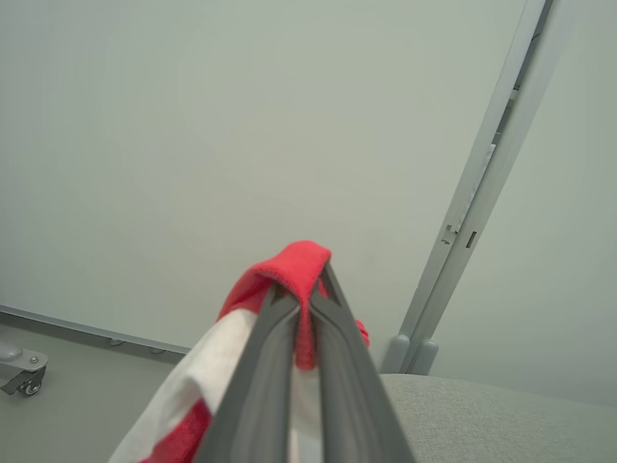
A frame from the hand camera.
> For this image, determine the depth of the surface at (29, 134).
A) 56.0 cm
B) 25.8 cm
A) 56.0 cm
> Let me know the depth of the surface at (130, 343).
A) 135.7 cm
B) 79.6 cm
B) 79.6 cm
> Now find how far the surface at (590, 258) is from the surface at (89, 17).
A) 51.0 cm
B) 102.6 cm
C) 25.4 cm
B) 102.6 cm
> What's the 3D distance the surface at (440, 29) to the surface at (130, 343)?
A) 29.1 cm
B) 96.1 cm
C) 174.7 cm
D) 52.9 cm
B) 96.1 cm
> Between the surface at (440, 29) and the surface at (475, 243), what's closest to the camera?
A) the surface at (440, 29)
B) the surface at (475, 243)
A) the surface at (440, 29)
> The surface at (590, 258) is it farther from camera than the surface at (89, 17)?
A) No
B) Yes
B) Yes
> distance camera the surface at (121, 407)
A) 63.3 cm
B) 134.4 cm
A) 63.3 cm
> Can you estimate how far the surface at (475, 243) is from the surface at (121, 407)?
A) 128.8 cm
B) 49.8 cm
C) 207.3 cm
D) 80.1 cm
D) 80.1 cm
